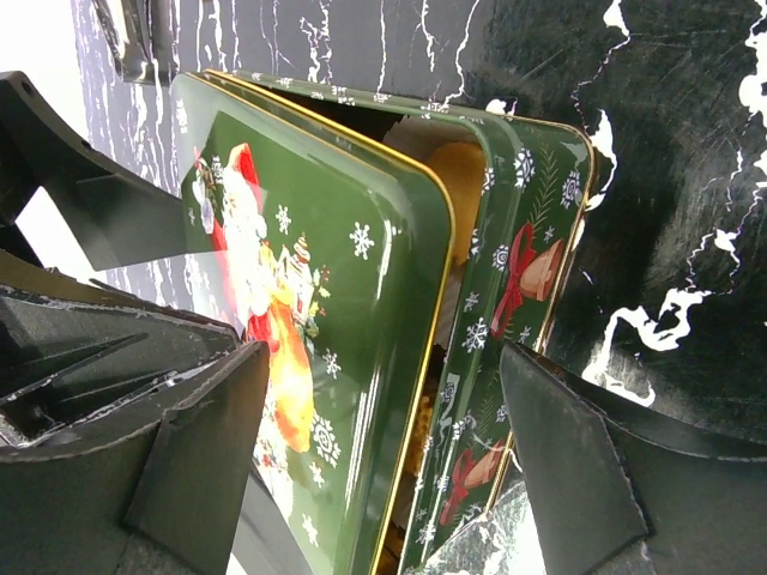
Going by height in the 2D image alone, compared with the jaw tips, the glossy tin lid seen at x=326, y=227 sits higher.
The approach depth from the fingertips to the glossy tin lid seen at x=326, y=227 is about 0.4 inches.
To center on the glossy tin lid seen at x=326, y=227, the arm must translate left.
